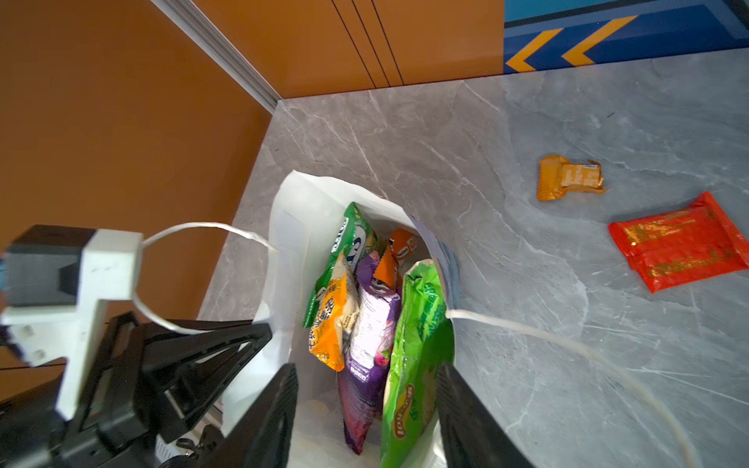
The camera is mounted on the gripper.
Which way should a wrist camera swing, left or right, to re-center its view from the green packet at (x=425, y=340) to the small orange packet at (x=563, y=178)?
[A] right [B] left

A

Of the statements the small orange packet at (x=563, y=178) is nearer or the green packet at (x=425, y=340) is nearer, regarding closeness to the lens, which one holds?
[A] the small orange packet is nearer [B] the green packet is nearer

B

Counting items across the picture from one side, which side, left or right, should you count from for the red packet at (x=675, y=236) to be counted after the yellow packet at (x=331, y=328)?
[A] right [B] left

B

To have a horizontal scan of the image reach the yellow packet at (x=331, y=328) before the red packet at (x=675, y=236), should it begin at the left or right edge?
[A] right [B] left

B

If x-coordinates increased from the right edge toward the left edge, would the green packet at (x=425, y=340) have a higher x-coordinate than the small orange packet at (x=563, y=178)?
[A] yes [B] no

A

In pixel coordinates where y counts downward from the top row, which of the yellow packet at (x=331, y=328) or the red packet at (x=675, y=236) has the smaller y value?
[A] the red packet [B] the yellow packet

A

